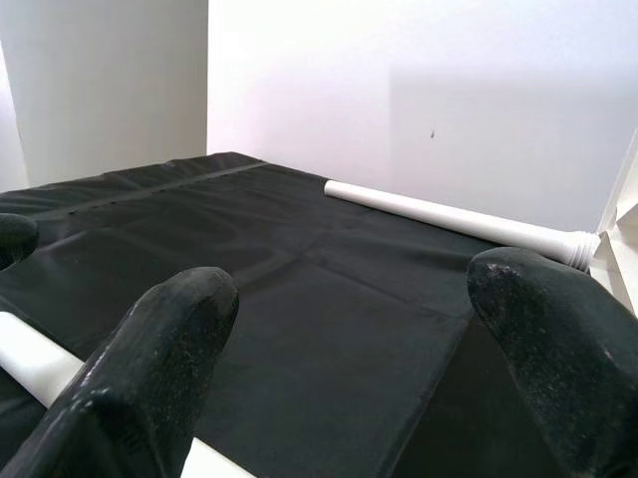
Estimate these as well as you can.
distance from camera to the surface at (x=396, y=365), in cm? around 32.8 cm
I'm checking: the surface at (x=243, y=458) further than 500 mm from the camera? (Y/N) N
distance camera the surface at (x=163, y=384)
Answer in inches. around 2.6 in
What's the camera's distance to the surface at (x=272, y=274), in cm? around 44.3 cm
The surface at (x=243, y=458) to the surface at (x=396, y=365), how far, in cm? around 14.5 cm
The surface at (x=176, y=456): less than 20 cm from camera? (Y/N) Y
